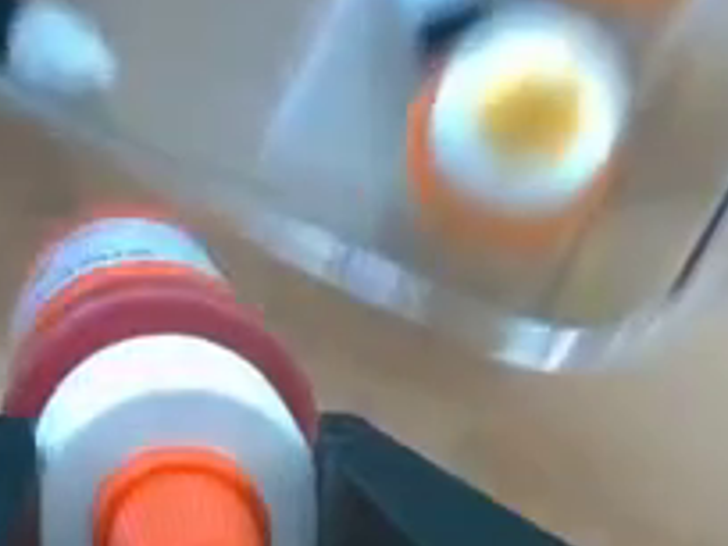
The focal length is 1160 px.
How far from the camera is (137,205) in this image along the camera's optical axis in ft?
0.926

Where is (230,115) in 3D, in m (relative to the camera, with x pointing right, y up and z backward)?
(-0.033, 0.038, -0.284)

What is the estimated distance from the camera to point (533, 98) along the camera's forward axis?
178 millimetres

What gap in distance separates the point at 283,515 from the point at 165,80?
19.5 centimetres

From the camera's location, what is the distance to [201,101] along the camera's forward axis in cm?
28.5

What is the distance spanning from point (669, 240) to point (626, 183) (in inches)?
0.62

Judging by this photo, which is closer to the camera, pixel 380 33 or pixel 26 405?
pixel 26 405

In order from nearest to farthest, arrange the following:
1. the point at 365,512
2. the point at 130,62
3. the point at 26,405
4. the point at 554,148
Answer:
1. the point at 365,512
2. the point at 26,405
3. the point at 554,148
4. the point at 130,62

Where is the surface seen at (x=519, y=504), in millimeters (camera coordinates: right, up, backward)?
(33, -52, -277)

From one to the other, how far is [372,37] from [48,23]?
0.077 meters

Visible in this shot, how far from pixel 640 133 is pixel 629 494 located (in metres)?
0.081

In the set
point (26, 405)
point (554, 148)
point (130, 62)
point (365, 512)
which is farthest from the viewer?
point (130, 62)

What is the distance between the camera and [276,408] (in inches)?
4.33

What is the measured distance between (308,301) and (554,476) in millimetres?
67

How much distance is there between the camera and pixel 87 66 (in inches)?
10.73

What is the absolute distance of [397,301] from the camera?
0.919 feet

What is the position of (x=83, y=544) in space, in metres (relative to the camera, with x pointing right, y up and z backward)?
(-0.025, -0.025, -0.102)

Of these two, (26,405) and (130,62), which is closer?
(26,405)

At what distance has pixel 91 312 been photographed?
121 mm

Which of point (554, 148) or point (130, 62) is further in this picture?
point (130, 62)

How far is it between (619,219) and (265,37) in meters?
0.092

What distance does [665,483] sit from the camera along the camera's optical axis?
0.277 meters

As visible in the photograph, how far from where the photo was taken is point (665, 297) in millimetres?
281
